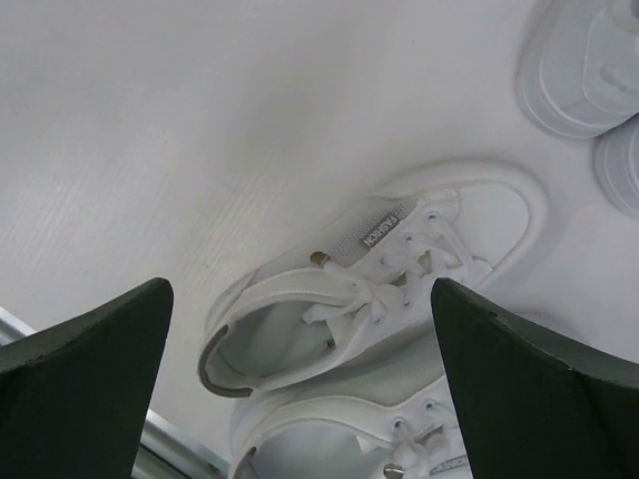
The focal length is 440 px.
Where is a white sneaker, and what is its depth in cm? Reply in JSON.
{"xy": [347, 293], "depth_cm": 23.2}
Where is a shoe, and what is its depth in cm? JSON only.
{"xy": [367, 430], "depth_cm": 23.3}
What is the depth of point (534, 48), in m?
0.285
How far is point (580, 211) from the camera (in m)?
0.301
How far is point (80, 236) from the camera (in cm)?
32.2
